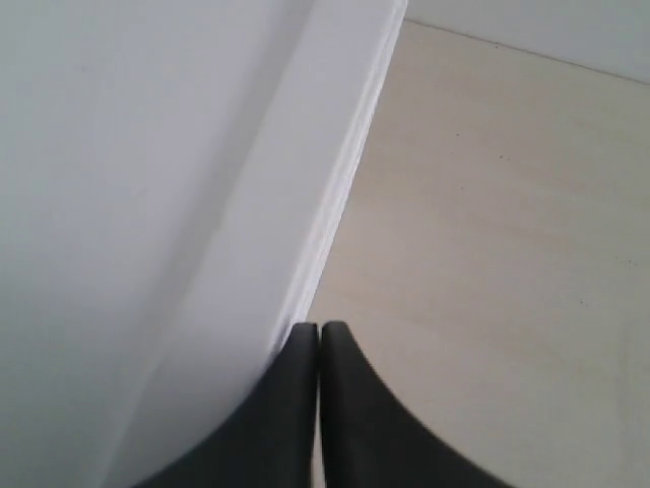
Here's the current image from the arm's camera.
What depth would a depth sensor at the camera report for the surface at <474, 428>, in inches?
The camera sees the surface at <474, 428> at a depth of 12.3 in.
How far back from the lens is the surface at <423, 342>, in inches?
From the viewpoint of this photo, the surface at <423, 342> is 13.0 in away.
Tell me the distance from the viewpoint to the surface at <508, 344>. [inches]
The estimated depth of the surface at <508, 344> from the camera is 13.1 in.
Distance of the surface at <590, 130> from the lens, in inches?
The camera is separated from the surface at <590, 130> by 15.3 in.
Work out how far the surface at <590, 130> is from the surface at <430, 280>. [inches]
Taking depth into account, the surface at <590, 130> and the surface at <430, 280> are 7.0 in apart.
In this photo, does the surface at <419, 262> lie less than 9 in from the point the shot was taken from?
no
